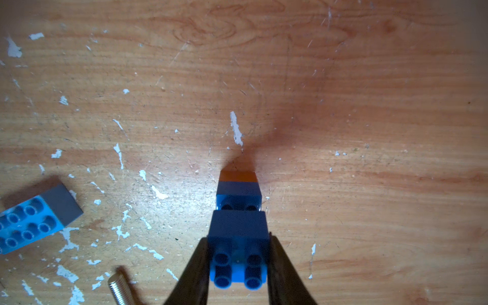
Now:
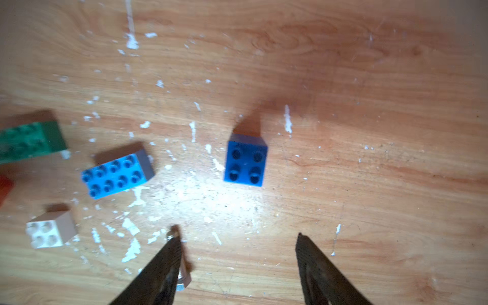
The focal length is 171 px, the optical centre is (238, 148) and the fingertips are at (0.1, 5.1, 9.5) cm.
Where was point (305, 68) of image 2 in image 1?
[250, 62]
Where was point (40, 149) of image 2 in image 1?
out of view
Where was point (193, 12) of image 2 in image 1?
[88, 1]
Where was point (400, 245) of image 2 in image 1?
[386, 258]
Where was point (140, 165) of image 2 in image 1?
[50, 208]
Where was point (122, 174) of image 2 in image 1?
[30, 221]
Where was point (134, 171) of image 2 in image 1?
[45, 217]
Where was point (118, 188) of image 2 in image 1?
[28, 240]
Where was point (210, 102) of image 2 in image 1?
[134, 117]
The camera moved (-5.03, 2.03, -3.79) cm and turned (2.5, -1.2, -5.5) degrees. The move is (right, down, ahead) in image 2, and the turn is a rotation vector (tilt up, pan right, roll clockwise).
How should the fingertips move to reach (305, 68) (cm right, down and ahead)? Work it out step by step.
Match in image 1: (250, 62)
Lens distortion: small
Without the rotation = (250, 62) rotated by (-2.5, 1.2, 5.5) degrees = (261, 73)
Parallax in x = 261 − 305 = -44 px
Pixels from centre = 261 − 238 = 23 px
Depth = (focal length × move right − pixels from centre × move ahead) ÷ parallax = (171 × (-5.03) − 23 × (-3.79)) ÷ (-44) = (-860.13 − (-87.17)) ÷ (-44) = -772.96 ÷ (-44) = 17.6 cm
Right of the camera ≈ 6.9 cm
Down from the camera ≈ -7.7 cm
Offset = (right, down, depth) − fingertips = (6.9, -7.7, 17.6) − (0.1, 5.1, 9.5) = (6.8, -12.8, 8.1) cm
Would the fingertips close on that exact spot? no
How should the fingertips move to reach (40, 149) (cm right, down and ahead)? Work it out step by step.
Match in image 1: out of view, so can't triangulate
Depth ≈ 17.5 cm
Right of the camera = (x − centre x) × depth ÷ focal length = (40 − 238) × 17.5 ÷ 171 = -20.3 cm
Down from the camera = (y − centre y) × depth ÷ focal length = (149 − 148) × 17.5 ÷ 171 = 0.1 cm
Offset = (right, down, depth) − fingertips = (-20.3, 0.1, 17.5) − (0.1, 5.1, 9.5) = (-20.4, -5.0, 8.0) cm
Would the fingertips close on that exact spot? no
